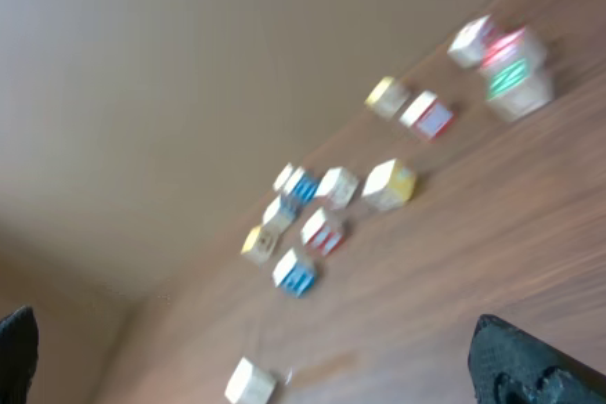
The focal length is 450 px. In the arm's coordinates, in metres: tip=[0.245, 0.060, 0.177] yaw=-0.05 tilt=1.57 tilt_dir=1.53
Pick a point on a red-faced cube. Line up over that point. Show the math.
Red-faced cube: at (324, 227)
Where the gripper would land: below the image
Offset right in the image ≈ -0.096 m
Offset up in the image ≈ 0.327 m
Image right, in the arm's axes = (cos(yaw), sin(yaw)) = (cos(-0.05), sin(-0.05)) = (0.999, -0.050)
Image up, in the arm's axes = (-sin(yaw), cos(yaw)) = (0.050, 0.999)
Move = offset right · image right + offset up · image up = -0.096 · (0.999, -0.050) + 0.327 · (0.050, 0.999) = (-0.080, 0.331) m
Target = tip + move = (0.245, 0.060) + (-0.080, 0.331) = (0.165, 0.391) m
Distance to move = √((-0.080)² + 0.331²) = 0.341 m
Already lined up (within 0.02 m)? 0.341 ≥ 0.02, so no
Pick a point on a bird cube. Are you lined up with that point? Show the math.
Bird cube: at (251, 383)
Where the gripper would land: below the image
Offset right in the image ≈ -0.218 m
Offset up in the image ≈ 0.214 m
Image right, in the arm's axes = (cos(yaw), sin(yaw)) = (cos(-0.05), sin(-0.05)) = (0.999, -0.050)
Image up, in the arm's axes = (-sin(yaw), cos(yaw)) = (0.050, 0.999)
Move = offset right · image right + offset up · image up = -0.218 · (0.999, -0.050) + 0.214 · (0.050, 0.999) = (-0.207, 0.225) m
Target = tip + move = (0.245, 0.060) + (-0.207, 0.225) = (0.038, 0.285) m
Distance to move = √((-0.207)² + 0.225²) = 0.306 m
Lined up (within 0.02 m)? 0.306 ≥ 0.02, so no
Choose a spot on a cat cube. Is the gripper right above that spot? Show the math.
Cat cube: at (294, 274)
Where the gripper would land: below the image
Offset right in the image ≈ -0.150 m
Offset up in the image ≈ 0.306 m
Image right, in the arm's axes = (cos(yaw), sin(yaw)) = (cos(-0.05), sin(-0.05)) = (0.999, -0.050)
Image up, in the arm's axes = (-sin(yaw), cos(yaw)) = (0.050, 0.999)
Move = offset right · image right + offset up · image up = -0.150 · (0.999, -0.050) + 0.306 · (0.050, 0.999) = (-0.135, 0.313) m
Target = tip + move = (0.245, 0.060) + (-0.135, 0.313) = (0.110, 0.373) m
Distance to move = √((-0.135)² + 0.313²) = 0.341 m
Lined up (within 0.02 m)? 0.341 ≥ 0.02, so no
